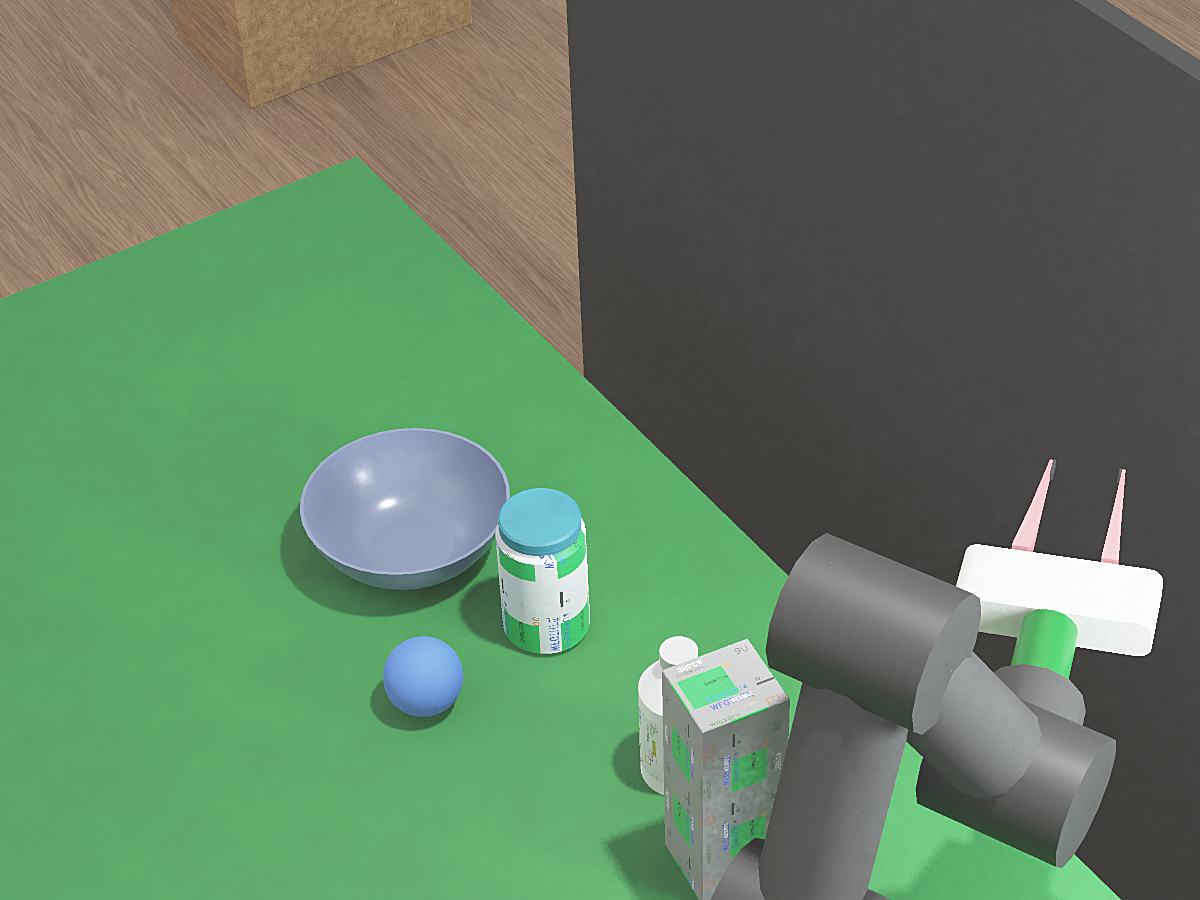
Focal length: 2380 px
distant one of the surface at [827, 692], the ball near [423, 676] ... The ball near [423, 676]
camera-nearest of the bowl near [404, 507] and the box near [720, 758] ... The box
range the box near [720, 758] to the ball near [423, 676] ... 0.32 m
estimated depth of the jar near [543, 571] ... 1.96 m
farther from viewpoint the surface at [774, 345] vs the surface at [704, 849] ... The surface at [774, 345]
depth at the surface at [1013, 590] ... 1.81 m
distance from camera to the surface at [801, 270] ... 2.44 m
